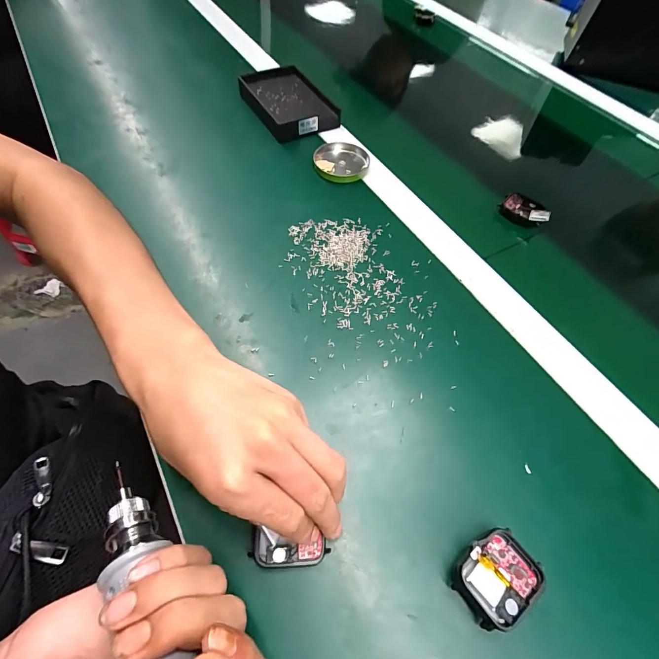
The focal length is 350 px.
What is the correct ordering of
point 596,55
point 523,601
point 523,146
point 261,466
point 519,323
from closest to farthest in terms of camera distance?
point 261,466
point 523,601
point 519,323
point 596,55
point 523,146

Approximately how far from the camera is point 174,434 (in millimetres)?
176

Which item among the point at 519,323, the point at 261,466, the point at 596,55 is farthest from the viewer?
the point at 596,55

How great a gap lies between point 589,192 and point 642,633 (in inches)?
33.68

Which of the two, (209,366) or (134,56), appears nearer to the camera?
(209,366)

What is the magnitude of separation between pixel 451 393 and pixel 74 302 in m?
1.26

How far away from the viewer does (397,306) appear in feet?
1.04

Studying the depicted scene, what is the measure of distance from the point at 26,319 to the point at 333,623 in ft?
4.25

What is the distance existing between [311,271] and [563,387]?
0.24m

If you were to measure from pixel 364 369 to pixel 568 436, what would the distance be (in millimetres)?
163

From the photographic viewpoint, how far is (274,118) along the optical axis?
417 millimetres

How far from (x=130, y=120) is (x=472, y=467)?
100.2cm

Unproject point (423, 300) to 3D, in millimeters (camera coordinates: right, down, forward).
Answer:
(87, -27, 321)

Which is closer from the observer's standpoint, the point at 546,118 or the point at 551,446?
the point at 551,446

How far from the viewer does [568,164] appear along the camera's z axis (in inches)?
28.72

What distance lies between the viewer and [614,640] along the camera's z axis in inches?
8.16

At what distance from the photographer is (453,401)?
0.898 feet

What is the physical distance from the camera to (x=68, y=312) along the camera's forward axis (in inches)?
43.75

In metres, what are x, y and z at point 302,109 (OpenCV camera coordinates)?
(-0.034, -0.277, 0.437)

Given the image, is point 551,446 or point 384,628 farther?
point 551,446

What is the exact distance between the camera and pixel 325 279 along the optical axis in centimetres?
32.6

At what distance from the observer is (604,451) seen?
26.3 centimetres

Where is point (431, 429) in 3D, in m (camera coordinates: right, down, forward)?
(0.077, 0.076, 0.262)
